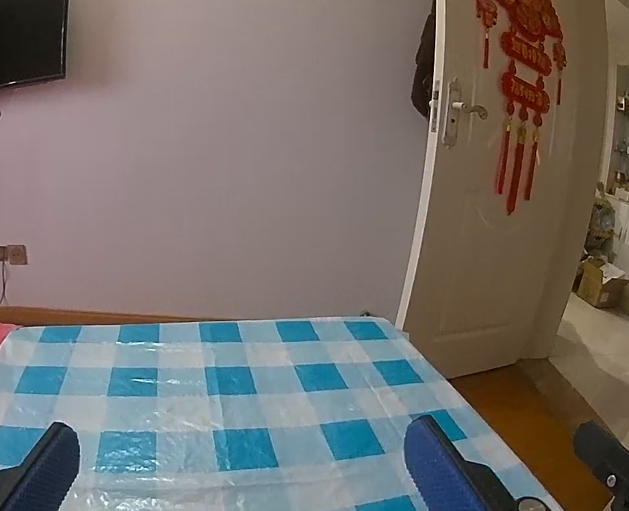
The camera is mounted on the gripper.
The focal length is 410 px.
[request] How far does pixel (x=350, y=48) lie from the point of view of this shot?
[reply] about 1.37 m
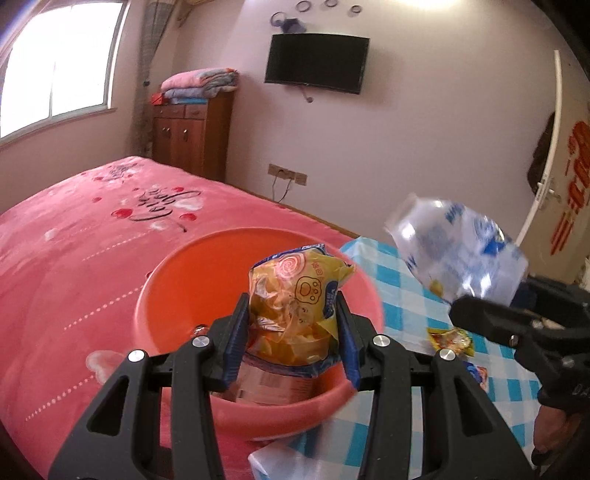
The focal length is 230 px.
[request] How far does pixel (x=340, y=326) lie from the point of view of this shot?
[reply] about 0.09 m
